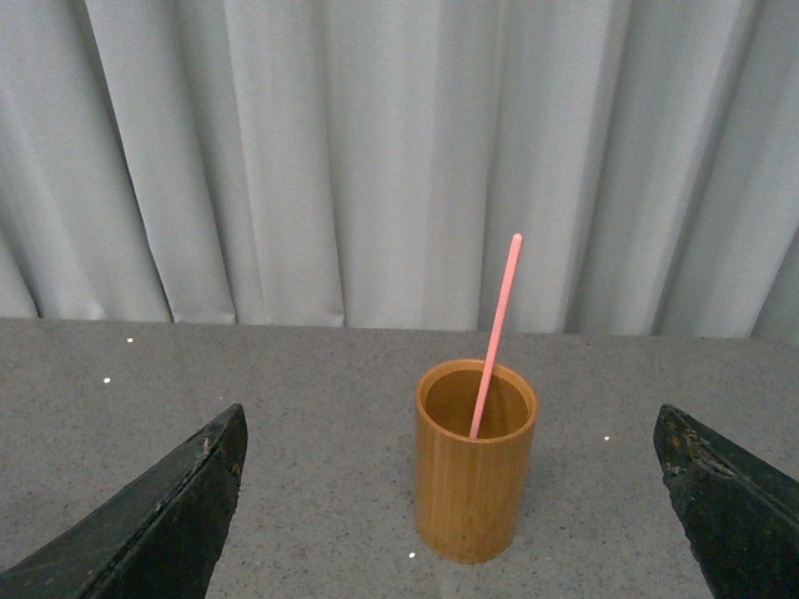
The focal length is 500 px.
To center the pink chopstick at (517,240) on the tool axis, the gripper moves 7 cm right and 7 cm down.
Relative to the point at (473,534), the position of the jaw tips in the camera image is higher.
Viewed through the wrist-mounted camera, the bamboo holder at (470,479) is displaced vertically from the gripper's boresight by 19 cm down.
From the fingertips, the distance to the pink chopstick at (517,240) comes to 27 cm.
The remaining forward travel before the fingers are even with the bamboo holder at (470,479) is 14 cm.
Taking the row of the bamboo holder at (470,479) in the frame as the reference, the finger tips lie above it.
